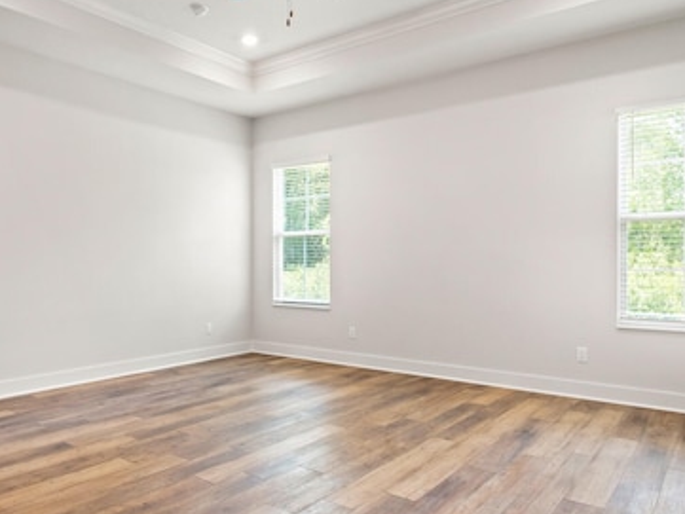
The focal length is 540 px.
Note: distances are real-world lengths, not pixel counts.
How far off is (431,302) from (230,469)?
302cm

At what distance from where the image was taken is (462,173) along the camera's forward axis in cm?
522

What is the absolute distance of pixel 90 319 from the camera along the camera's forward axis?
4891mm

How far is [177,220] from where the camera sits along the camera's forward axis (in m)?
5.78

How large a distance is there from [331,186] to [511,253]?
215 cm

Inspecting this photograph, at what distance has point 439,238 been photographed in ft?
17.5

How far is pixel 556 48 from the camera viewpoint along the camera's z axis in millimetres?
4737

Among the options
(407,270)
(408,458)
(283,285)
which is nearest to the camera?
(408,458)

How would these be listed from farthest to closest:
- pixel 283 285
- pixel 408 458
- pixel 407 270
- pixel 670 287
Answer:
pixel 283 285
pixel 407 270
pixel 670 287
pixel 408 458

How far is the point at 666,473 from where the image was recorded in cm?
295

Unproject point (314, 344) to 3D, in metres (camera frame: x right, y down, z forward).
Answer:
(-0.35, 1.01, 6.18)

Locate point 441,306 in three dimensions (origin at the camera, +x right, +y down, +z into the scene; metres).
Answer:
(0.94, 0.49, 5.31)

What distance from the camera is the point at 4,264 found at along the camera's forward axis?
4264mm

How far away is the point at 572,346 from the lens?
4.61m

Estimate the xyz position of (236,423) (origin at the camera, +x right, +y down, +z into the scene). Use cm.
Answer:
(-74, 115, 363)

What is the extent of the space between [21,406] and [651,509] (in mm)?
4131

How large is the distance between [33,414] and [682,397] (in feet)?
15.7

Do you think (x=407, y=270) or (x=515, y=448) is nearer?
(x=515, y=448)

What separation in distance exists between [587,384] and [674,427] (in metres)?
0.81

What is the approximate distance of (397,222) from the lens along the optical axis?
562 centimetres

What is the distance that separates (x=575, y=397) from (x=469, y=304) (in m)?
1.17

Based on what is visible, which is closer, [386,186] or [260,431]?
[260,431]

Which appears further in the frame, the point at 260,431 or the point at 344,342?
the point at 344,342
